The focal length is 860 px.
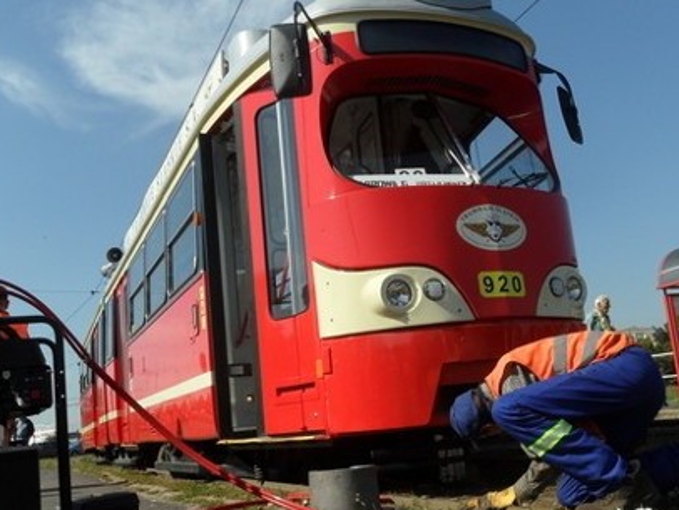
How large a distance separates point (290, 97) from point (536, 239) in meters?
1.93

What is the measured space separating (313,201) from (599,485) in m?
2.64

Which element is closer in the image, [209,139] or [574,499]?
[574,499]

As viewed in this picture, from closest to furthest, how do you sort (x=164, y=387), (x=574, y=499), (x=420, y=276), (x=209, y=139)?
(x=574, y=499), (x=420, y=276), (x=209, y=139), (x=164, y=387)

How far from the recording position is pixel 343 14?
19.8ft

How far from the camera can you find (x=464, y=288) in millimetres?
5480

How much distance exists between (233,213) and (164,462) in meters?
4.71

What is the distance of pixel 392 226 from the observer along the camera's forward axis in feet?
18.1

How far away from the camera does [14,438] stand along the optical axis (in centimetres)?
761

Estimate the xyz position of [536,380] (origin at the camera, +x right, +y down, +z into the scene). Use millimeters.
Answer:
(1055, 673, 4545)

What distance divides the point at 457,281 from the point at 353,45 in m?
1.82

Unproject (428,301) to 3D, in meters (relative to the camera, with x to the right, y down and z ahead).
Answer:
(0.57, 0.30, 5.40)

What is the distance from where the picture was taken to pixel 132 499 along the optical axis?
4.97 m

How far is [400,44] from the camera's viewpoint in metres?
6.04

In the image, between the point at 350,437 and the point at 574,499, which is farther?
the point at 350,437

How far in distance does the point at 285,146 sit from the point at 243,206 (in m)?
0.90

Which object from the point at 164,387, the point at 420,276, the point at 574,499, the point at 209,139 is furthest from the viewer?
the point at 164,387

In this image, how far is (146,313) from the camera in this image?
1072 cm

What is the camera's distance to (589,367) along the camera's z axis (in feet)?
14.3

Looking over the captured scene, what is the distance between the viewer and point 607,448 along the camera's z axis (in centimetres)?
429

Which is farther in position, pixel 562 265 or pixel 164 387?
pixel 164 387

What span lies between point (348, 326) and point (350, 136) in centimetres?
148

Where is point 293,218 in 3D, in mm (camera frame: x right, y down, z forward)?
(-315, -252, 5973)
